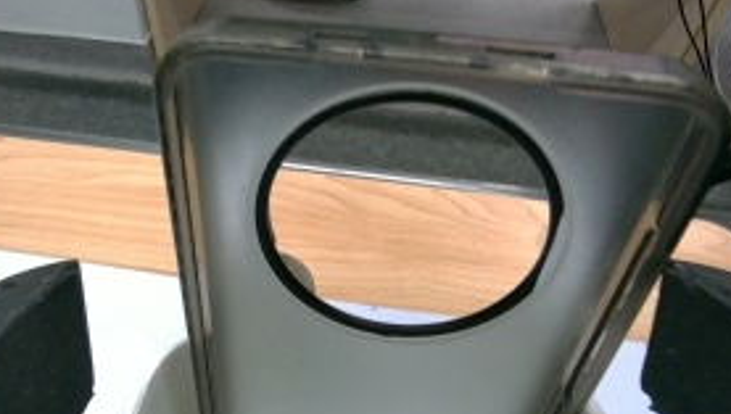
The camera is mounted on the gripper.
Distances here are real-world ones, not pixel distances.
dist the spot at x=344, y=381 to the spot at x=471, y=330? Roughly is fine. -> 3 cm.
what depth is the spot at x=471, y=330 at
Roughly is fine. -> 11 cm.
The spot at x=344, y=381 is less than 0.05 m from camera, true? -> Nope.
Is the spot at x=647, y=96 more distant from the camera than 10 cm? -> Nope.
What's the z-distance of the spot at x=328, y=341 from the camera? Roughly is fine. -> 11 cm.
